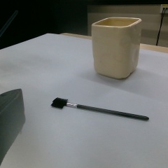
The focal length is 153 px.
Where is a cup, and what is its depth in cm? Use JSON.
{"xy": [115, 47], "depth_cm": 28.1}
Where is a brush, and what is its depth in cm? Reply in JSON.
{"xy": [100, 109], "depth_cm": 25.0}
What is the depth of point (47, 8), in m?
1.01
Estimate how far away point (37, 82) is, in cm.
34.9
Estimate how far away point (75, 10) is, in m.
1.24
